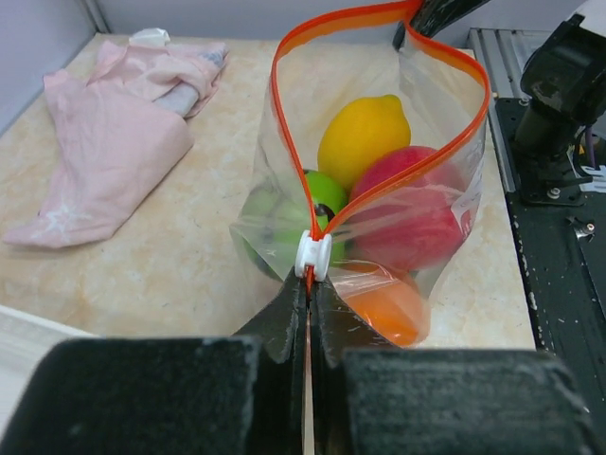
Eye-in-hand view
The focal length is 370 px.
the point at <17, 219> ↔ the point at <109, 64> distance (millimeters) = 245
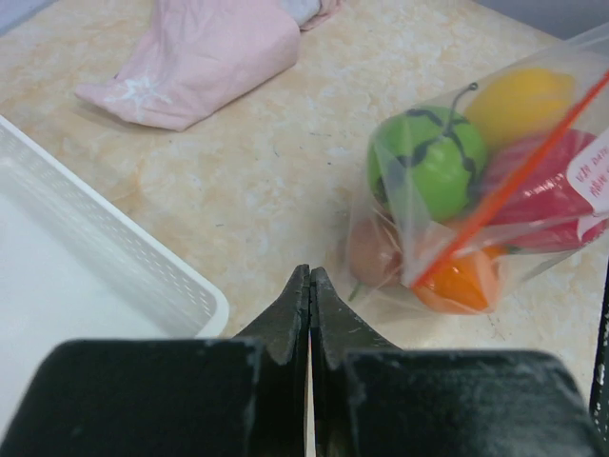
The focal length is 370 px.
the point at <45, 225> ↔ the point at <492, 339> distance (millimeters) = 408
